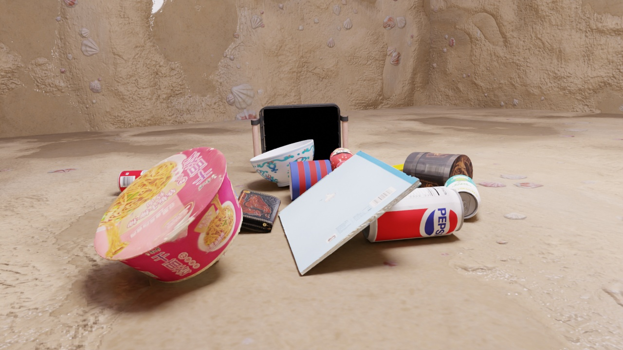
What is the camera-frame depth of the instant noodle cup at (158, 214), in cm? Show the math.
Opposite edges: (99, 222), (242, 222)
True size parallel to the image plane ~ 17.3 cm
Size in the image = 242 - 99 = 143 px
Focal length ~ 450 px
Distance = focal length * true size / size in the image = 450 * 17.3 / 143 = 54.4 cm
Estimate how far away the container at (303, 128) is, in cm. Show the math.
Opposite edges: (251, 120), (347, 120)
True size parallel to the image plane ~ 25.2 cm
Size in the image = 347 - 251 = 96 px
Distance = focal length * true size / size in the image = 450 * 25.2 / 96 = 118.1 cm
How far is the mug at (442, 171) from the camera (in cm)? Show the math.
Opposite edges: (402, 169), (472, 169)
True size parallel to the image plane ~ 13.8 cm
Size in the image = 472 - 402 = 70 px
Distance = focal length * true size / size in the image = 450 * 13.8 / 70 = 88.7 cm
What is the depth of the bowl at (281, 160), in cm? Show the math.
Opposite edges: (252, 166), (314, 144)
True size parallel to the image plane ~ 14.3 cm
Size in the image = sqrt((314 - 252)**2 + (166 - 144)**2) = 66 px
Distance = focal length * true size / size in the image = 450 * 14.3 / 66 = 97.5 cm
